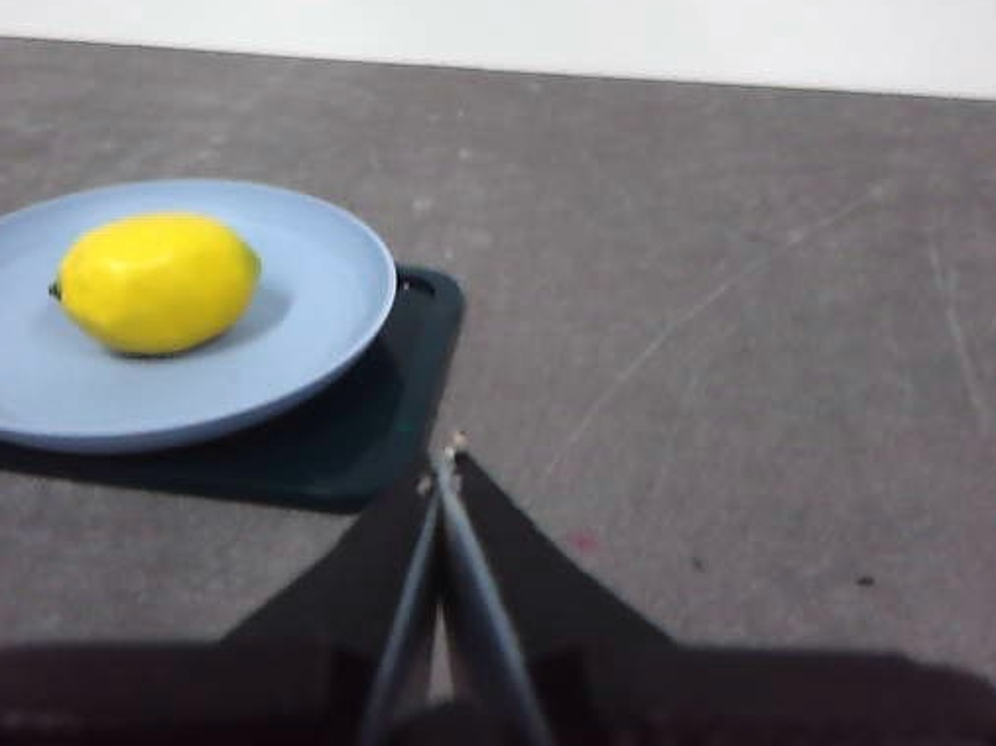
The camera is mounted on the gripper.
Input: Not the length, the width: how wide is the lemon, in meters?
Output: 0.075 meters
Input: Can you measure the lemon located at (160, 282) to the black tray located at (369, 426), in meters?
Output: 0.095 meters
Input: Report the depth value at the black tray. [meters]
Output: 0.334 meters
